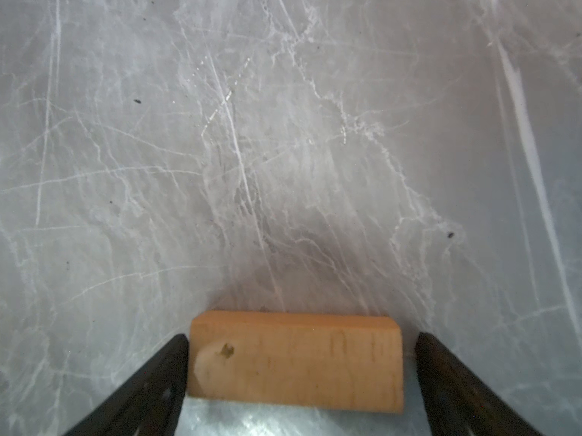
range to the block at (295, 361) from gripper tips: 0.5 cm.
